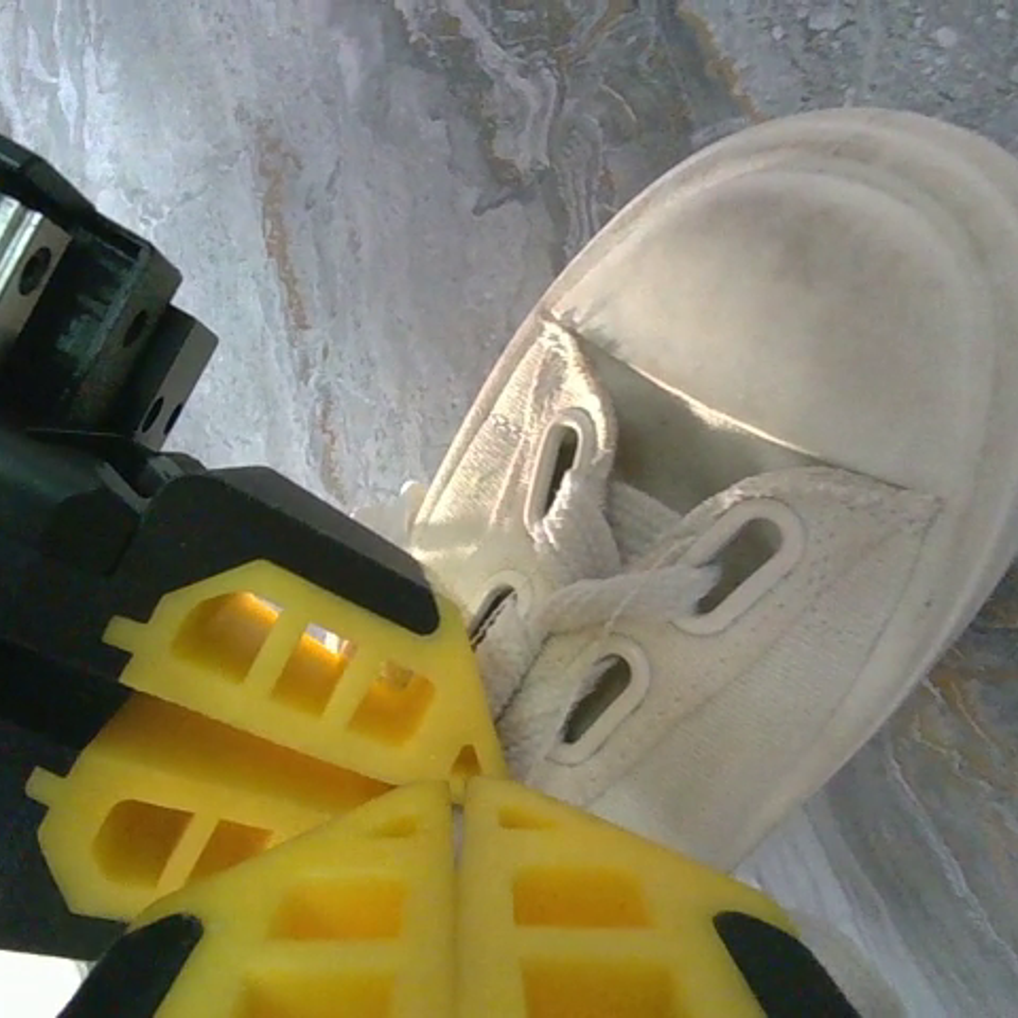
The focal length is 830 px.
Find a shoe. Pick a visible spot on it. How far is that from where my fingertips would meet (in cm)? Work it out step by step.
Where the fingertips would meet: pixel (457, 823), depth ≈ 9.3 cm
Shoe: pixel (749, 467), depth ≈ 12.3 cm
Forward = object depth - fingertip depth = 12.3 - 9.3 = 3.0 cm
Right of the fingertips ≈ 4.4 cm
Down from the fingertips ≈ -4.2 cm
Straight-line distance = √(forward² + right² + down²) = √(3.0² + 4.4² + (-4.2)²) = 6.8 cm
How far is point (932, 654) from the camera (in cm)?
12.5
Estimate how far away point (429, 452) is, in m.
0.22
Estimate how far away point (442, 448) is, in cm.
22.2
